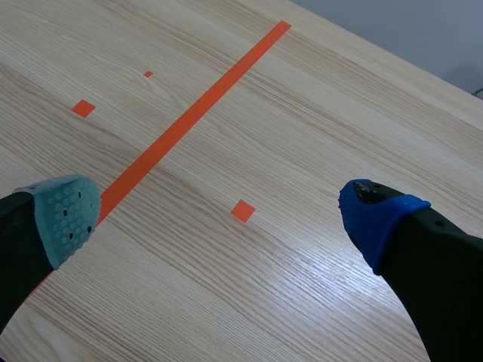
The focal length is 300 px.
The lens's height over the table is 283 mm.
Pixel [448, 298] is 220 mm above the table.
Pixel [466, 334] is 221 mm above the table.
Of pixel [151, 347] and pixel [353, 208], pixel [151, 347] is lower.
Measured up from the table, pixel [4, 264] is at 195 mm.
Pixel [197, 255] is 0 mm above the table.
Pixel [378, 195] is 209 mm above the table.
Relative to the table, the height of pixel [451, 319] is 218 mm.
